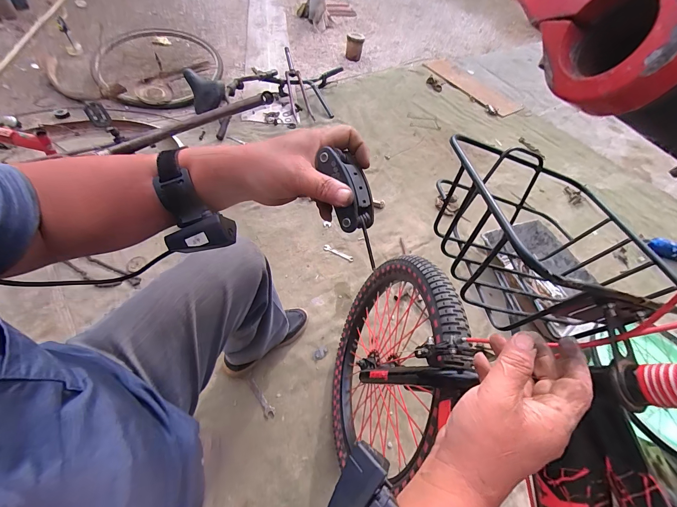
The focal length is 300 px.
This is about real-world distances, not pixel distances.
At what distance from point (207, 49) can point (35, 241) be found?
6.536ft

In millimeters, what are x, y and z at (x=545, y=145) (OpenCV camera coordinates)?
(1134, -590, 1655)

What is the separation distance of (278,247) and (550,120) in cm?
182.0

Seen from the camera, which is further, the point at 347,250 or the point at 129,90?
the point at 129,90

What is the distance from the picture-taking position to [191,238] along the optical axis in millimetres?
316

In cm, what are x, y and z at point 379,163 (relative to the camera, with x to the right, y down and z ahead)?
(19.3, -42.2, 141.5)

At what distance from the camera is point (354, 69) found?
187.6 cm

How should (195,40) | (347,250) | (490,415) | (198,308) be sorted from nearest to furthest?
(490,415)
(198,308)
(347,250)
(195,40)

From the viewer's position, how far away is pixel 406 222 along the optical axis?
126.3 cm

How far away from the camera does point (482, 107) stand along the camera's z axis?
5.762ft

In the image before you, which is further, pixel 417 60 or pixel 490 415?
pixel 417 60

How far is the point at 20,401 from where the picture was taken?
0.20 meters

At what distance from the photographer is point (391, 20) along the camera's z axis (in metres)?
2.08

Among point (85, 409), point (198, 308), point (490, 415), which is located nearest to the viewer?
point (490, 415)

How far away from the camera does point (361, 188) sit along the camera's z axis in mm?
310

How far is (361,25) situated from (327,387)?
2.41 m

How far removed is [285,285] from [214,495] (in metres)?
0.56

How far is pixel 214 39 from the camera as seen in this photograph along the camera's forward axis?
1892mm

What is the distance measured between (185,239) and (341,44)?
2078 millimetres

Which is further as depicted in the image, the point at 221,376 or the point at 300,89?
the point at 300,89

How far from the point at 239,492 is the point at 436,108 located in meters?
1.89

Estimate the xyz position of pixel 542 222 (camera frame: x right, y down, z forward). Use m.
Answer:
(0.794, -0.121, 1.172)

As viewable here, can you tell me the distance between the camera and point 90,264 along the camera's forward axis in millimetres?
921
